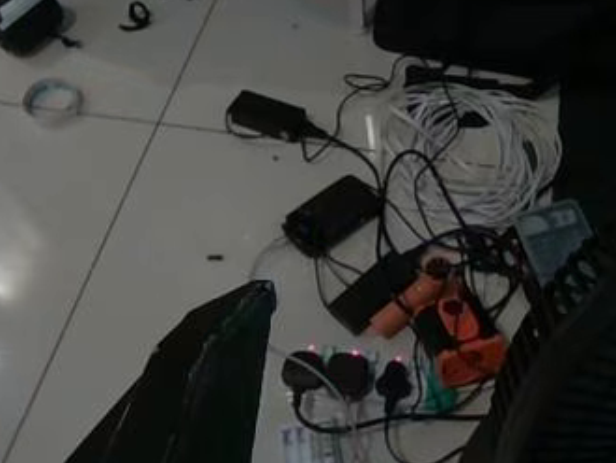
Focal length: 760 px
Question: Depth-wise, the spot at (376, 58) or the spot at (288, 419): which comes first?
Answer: spot at (288, 419)

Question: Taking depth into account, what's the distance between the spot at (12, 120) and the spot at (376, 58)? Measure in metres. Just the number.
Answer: 0.517

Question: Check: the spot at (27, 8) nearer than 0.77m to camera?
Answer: no

